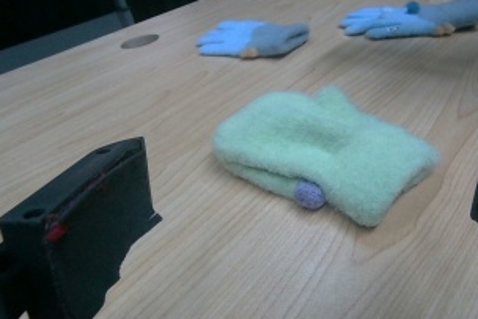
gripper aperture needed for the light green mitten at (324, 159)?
About 10.4 cm

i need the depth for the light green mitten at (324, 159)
About 17.4 cm

